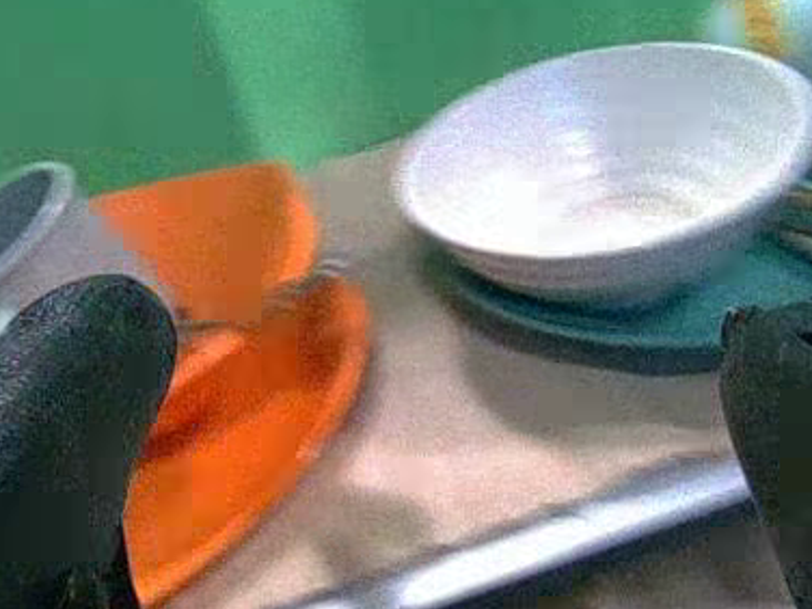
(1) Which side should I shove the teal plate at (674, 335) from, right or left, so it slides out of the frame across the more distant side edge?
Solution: right
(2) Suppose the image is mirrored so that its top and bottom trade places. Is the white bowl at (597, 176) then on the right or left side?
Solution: right
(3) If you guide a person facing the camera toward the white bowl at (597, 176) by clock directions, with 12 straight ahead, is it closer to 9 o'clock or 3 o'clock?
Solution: 9 o'clock
